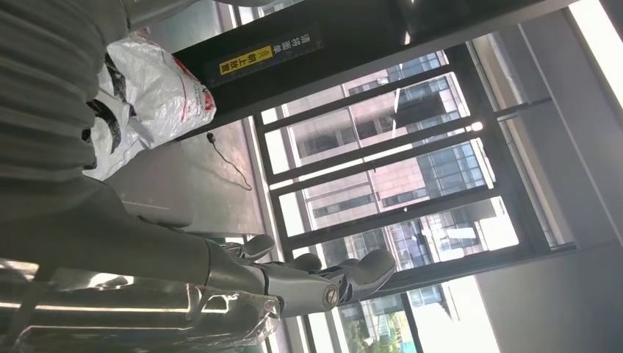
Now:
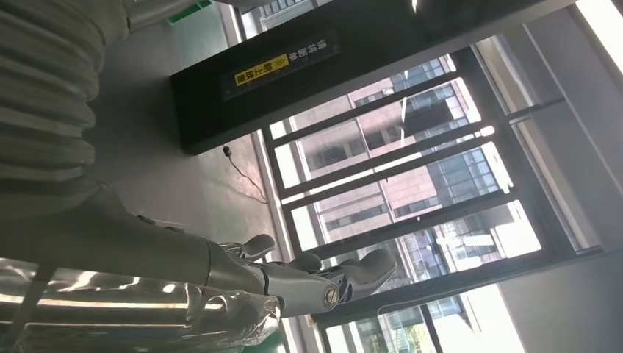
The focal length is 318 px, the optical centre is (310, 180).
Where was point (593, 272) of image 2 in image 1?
[566, 267]
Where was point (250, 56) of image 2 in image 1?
[235, 46]
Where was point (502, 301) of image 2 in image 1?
[480, 292]
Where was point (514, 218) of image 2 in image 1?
[496, 212]
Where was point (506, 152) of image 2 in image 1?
[492, 149]
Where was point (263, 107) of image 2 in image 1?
[246, 98]
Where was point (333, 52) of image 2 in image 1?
[316, 47]
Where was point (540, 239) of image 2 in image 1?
[518, 234]
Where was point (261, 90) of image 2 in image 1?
[245, 80]
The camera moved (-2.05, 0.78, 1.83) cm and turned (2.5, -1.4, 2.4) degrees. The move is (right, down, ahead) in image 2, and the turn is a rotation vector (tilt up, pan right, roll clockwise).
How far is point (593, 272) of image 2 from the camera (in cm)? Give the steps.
Match in image 1: (566, 267)
Lens distortion: small
Without the rotation = (566, 267) rotated by (-2.5, 1.4, -2.4) degrees = (586, 273)
Disparity in x = 586 - 593 = -7 px, too small to triangulate
Estimated depth ~ 191.6 cm
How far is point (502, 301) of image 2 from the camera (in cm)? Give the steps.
Match in image 1: (480, 292)
Lens distortion: small
Without the rotation = (480, 292) rotated by (-2.5, 1.4, -2.4) degrees = (498, 302)
Disparity in x = 498 - 502 = -4 px, too small to triangulate
Estimated depth ~ 205.6 cm
